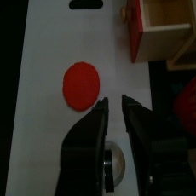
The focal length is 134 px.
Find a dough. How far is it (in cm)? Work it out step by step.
Position in the image: (82, 86)
Opposite edges: (62, 86), (99, 86)
Size in the image = 99 - 62 = 37 px
True size ≈ 6.6 cm
Distance from the camera = focal length * true size / size in the image = 134 * 6.6 / 37 = 23.9 cm
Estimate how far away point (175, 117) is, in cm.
23.2
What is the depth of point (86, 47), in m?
0.265
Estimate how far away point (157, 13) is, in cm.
27.4
